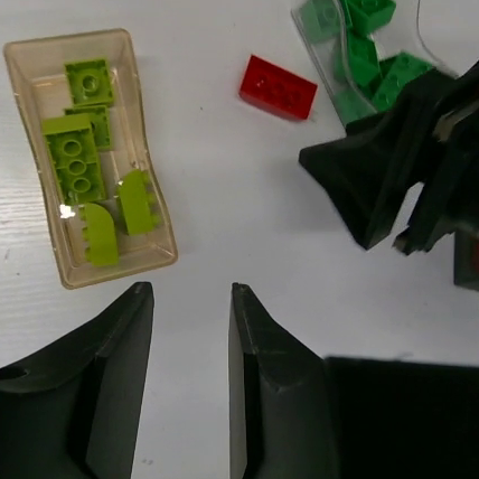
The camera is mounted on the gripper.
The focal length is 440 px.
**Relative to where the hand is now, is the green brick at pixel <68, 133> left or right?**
left

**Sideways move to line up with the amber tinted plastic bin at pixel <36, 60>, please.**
left 106mm

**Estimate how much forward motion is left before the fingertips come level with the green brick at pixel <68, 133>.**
approx. 164mm

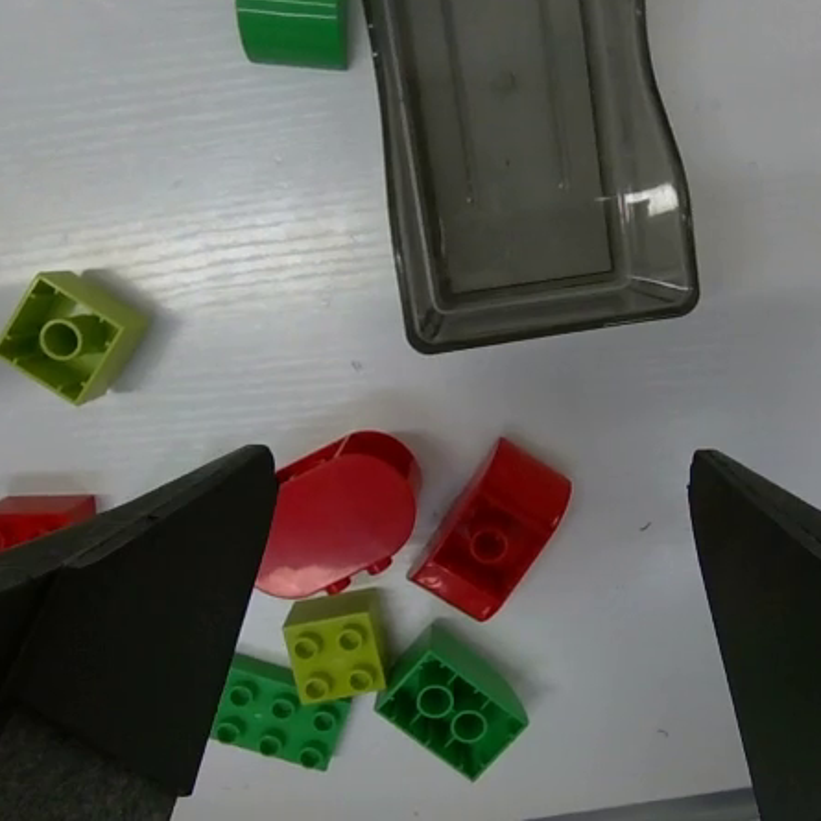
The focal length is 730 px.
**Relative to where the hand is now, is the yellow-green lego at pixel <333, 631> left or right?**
left

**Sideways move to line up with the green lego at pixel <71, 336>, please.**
left 141mm

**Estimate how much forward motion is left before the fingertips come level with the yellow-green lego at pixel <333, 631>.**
approx. 13mm

